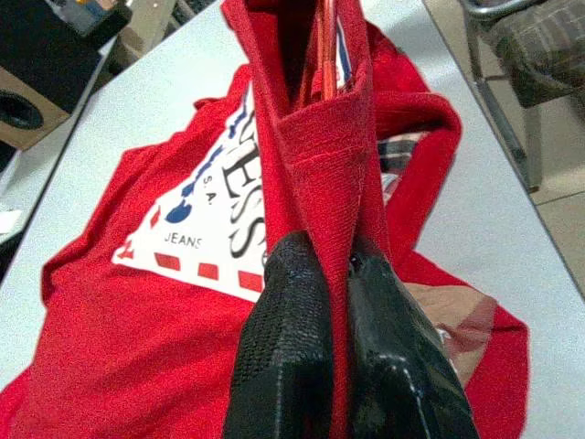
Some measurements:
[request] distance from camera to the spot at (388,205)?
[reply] 23.6 cm.
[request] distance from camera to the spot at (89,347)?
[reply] 30.5 cm.
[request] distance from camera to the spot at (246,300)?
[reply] 23.4 cm.
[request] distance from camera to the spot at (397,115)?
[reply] 26.3 cm.
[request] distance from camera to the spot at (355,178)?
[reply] 7.2 cm.
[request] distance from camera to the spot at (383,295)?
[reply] 6.3 cm.
